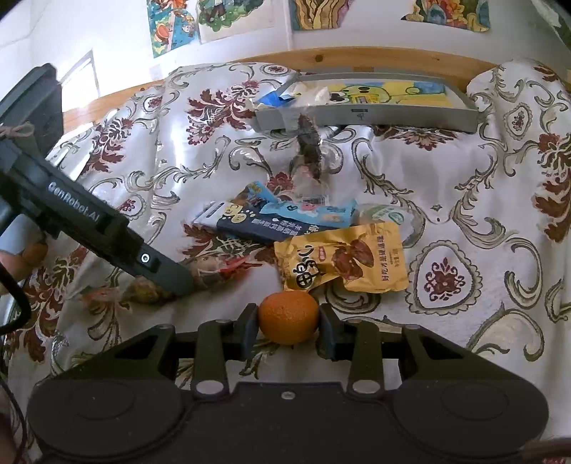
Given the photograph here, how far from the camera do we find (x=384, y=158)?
0.952 ft

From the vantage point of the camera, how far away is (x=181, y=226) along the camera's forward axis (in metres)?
0.28

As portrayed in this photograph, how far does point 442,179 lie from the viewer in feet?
0.84

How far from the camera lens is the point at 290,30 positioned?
0.54m

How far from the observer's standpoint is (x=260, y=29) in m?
0.56

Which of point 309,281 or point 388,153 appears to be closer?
point 309,281

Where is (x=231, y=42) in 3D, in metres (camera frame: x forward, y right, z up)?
(0.606, -0.169, 0.600)

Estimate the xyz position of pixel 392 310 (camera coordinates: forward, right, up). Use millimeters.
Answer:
(168, 70, -43)

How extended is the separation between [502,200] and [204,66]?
62.1 cm

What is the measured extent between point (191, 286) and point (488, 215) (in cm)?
28.0

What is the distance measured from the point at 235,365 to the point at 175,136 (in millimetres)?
379

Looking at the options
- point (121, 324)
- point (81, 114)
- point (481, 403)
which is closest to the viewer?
point (481, 403)

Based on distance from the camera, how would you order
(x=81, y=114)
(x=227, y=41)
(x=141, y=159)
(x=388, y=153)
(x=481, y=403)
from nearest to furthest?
(x=481, y=403), (x=388, y=153), (x=141, y=159), (x=81, y=114), (x=227, y=41)

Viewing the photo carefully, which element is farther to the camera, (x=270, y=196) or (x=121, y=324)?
(x=270, y=196)

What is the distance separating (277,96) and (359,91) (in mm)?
173

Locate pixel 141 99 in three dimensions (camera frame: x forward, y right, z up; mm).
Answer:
(456, -323, 323)

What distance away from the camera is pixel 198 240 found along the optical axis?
268 mm

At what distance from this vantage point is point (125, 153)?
383mm

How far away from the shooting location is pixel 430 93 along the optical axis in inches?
16.66

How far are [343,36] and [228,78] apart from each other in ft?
1.05

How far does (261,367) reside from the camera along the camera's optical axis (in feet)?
0.49

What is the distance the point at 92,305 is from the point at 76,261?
119 mm

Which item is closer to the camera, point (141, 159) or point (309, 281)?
point (309, 281)
